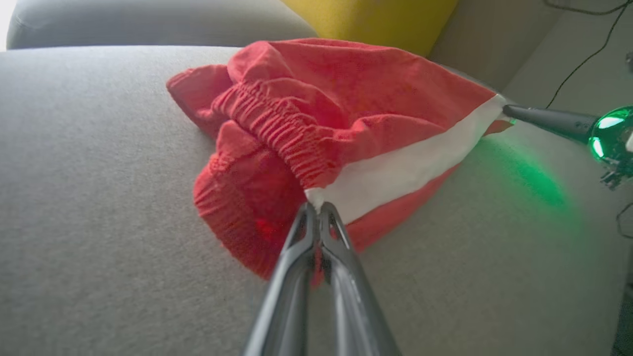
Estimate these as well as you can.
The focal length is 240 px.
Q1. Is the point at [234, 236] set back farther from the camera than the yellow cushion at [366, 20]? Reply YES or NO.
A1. NO

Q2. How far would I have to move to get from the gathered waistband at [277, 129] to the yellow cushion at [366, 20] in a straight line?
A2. 53.7 centimetres

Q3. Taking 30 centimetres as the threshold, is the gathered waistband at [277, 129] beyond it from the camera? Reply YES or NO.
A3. NO

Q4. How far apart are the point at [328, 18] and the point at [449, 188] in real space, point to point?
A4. 52.8 centimetres

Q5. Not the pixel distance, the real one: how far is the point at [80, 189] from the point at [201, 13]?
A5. 44.5 centimetres

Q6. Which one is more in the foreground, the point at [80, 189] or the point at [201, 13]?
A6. The point at [80, 189]

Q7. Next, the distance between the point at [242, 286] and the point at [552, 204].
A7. 32.3 centimetres

